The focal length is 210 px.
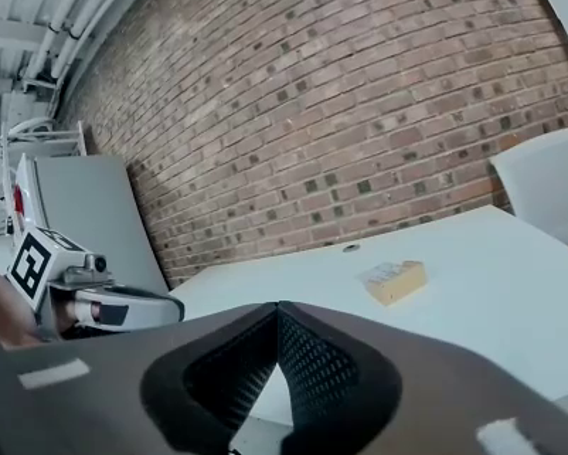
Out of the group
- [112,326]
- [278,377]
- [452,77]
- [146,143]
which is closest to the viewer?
[112,326]

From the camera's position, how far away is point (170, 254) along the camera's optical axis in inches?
46.30

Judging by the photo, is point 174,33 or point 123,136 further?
point 123,136

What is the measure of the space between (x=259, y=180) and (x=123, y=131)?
100.4 cm

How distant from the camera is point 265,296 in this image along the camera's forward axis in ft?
1.886

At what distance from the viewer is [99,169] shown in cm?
90.7

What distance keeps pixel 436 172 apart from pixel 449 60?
1.218 ft

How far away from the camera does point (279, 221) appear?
84.5 cm

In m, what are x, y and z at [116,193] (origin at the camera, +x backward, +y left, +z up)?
(-0.981, 0.916, 0.164)

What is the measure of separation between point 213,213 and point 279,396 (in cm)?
82.1

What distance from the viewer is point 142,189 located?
1.114 meters

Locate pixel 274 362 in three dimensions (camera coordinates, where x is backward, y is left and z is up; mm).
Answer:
(-110, 5, -75)

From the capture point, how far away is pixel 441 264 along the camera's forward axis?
402 millimetres

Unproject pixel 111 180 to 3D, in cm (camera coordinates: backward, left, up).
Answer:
(-95.7, 94.7, 23.2)

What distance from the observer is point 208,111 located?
803 millimetres

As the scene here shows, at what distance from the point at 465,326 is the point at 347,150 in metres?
0.588

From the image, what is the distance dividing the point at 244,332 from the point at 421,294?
384mm

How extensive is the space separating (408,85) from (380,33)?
0.671ft

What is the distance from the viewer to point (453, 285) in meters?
0.326

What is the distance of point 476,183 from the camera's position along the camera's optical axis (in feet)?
1.786

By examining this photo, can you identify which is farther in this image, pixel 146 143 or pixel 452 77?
pixel 146 143

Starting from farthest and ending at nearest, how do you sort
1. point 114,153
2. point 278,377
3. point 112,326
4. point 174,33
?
1. point 114,153
2. point 174,33
3. point 278,377
4. point 112,326

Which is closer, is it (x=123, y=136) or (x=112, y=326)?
(x=112, y=326)
